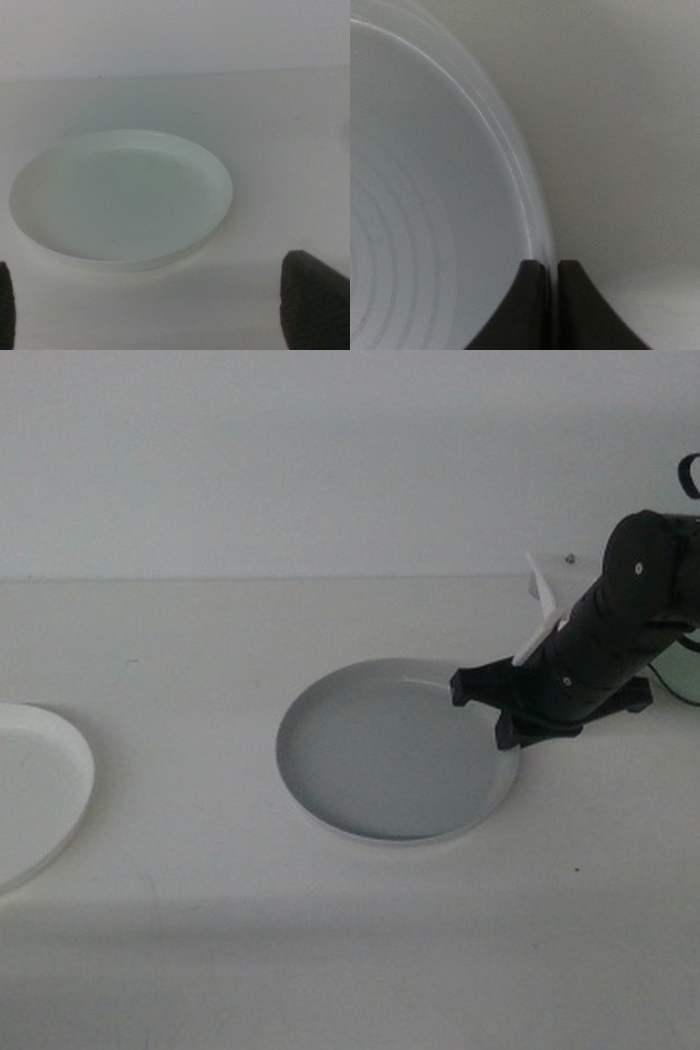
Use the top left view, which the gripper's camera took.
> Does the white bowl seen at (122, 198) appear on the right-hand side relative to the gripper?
No
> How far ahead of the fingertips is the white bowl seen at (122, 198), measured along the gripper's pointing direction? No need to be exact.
10 in
